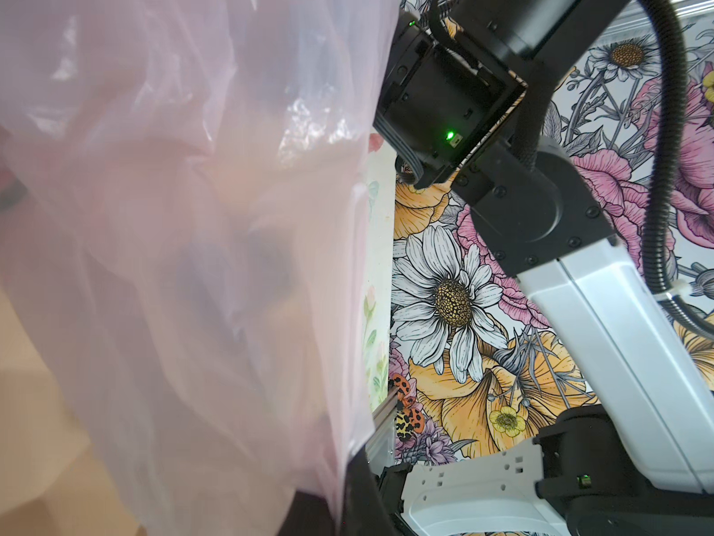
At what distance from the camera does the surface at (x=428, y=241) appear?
75.1 cm.
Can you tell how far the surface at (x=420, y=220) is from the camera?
75.9 cm.
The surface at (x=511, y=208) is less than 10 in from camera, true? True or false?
True.
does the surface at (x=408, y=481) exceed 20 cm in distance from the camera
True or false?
True.
